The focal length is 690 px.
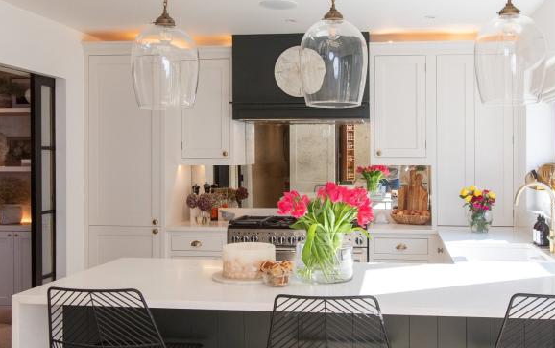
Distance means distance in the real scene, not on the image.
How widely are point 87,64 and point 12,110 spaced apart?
0.93 metres

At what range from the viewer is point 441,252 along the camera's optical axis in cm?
542

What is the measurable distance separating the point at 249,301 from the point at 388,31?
11.7 ft

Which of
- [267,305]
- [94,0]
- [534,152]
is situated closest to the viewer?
[267,305]

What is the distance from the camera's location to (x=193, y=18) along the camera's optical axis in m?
5.01

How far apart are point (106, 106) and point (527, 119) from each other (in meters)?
3.26

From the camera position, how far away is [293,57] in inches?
127

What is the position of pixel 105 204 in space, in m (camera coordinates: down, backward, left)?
(0.25, -5.62, 1.42)

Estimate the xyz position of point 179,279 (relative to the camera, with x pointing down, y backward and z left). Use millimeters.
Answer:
(472, -3088, 443)

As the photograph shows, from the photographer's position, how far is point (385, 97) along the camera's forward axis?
5613mm

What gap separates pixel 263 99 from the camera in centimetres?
556

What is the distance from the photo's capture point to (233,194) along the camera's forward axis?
6124 millimetres

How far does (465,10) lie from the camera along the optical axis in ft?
16.0

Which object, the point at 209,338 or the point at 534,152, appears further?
the point at 534,152

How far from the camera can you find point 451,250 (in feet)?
14.9

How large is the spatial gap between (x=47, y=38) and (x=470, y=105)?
10.8 ft

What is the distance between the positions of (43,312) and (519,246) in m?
2.97

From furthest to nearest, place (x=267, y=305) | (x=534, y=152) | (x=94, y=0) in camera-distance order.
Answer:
(x=534, y=152) > (x=94, y=0) > (x=267, y=305)

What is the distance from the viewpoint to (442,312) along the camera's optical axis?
2.56 m

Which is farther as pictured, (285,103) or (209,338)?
(285,103)

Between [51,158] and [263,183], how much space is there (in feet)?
6.01

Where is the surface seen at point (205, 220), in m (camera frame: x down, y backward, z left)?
(0.40, -5.93, 0.62)
